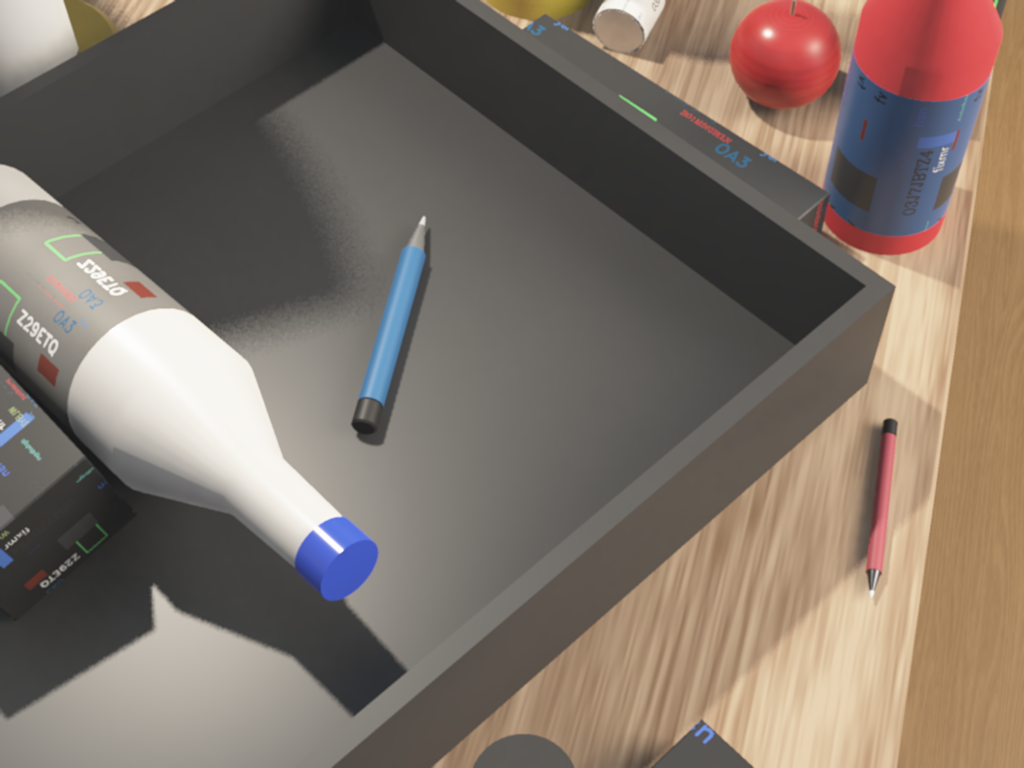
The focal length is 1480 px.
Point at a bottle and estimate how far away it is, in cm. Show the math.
Position in the image: (155, 388)
Edges: (105, 464), (214, 335)
Apparent size = √((214 − 105)² + (464 − 335)²) = 169 px
Physical size ≈ 7.3 cm
Distance from the camera = focal length × physical size / apparent size = 1480 × 7.3 / 169 = 63.9 cm
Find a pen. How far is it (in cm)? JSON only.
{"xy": [881, 503], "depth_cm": 68.9}
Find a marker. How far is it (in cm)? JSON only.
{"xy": [390, 335], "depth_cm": 74.2}
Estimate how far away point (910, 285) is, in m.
0.78
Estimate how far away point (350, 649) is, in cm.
65.4
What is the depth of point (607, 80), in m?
0.82
